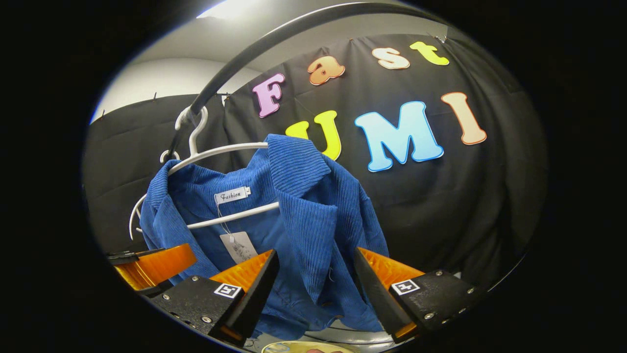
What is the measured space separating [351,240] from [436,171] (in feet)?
2.17

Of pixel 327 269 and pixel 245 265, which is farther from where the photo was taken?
pixel 327 269

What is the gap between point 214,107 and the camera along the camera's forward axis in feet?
3.60

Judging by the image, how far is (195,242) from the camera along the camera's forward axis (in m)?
0.14

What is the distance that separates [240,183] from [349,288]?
228mm

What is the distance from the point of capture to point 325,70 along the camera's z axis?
2.592 ft

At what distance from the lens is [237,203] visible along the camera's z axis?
18.6 centimetres

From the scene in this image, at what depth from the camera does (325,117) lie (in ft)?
2.86

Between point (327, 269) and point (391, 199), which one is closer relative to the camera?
point (327, 269)

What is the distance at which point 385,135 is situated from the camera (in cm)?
68.2

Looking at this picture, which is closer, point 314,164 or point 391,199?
point 314,164

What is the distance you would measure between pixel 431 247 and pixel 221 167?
1580 millimetres

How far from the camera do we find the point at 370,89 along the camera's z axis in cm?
71.8

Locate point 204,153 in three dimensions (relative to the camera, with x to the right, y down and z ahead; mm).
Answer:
(-137, -38, 159)

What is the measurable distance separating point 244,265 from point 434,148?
82.6 cm

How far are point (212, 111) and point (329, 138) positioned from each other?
113.2 cm

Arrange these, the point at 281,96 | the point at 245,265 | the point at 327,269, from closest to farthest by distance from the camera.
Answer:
the point at 245,265 < the point at 327,269 < the point at 281,96

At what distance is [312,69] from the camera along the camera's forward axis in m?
0.81

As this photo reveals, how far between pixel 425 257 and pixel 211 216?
1.04 meters

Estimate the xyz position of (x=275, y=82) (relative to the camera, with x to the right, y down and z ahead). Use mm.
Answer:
(-294, -837, 937)

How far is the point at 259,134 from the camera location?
1.11 metres

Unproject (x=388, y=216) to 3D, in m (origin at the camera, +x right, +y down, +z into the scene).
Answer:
(0.359, 0.200, 0.687)

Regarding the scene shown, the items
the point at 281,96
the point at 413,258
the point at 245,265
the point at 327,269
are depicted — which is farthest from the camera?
the point at 281,96
